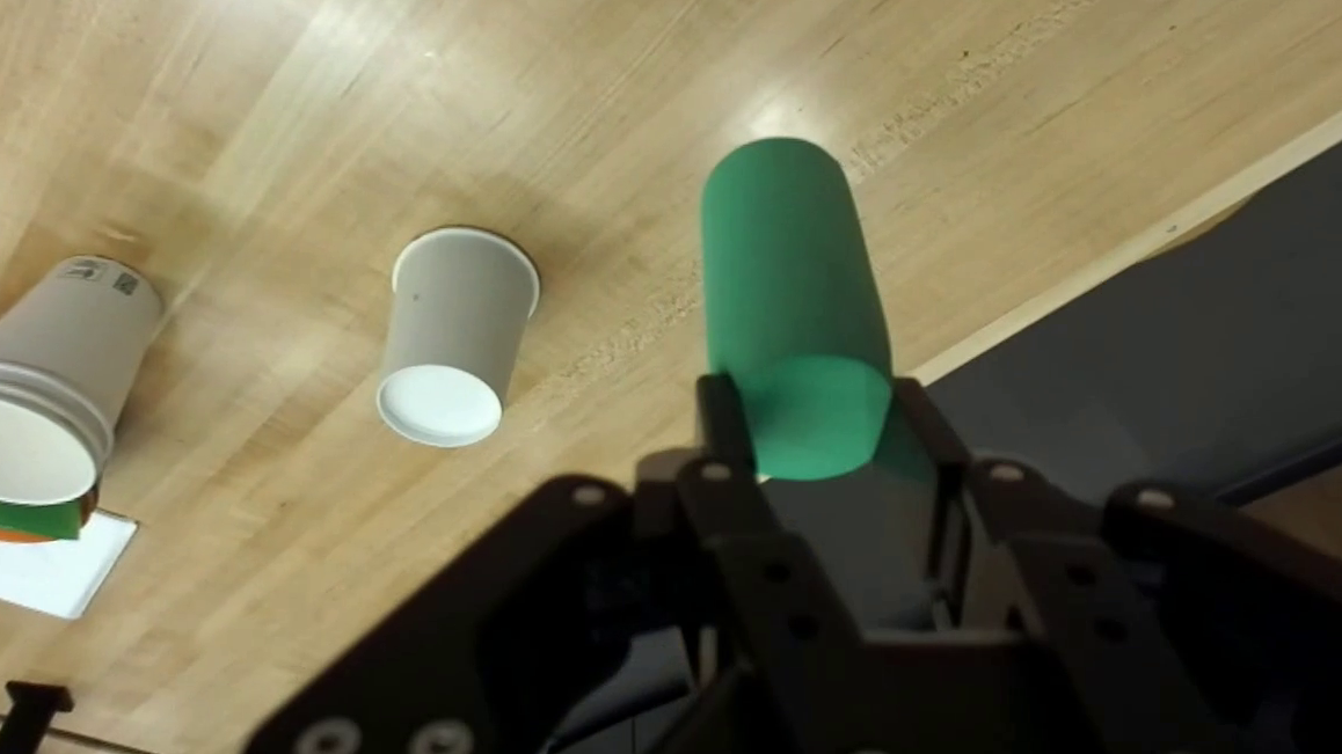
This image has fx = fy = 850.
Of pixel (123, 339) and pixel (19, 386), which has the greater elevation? Pixel (19, 386).
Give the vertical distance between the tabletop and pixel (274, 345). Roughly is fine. 0.00 m.
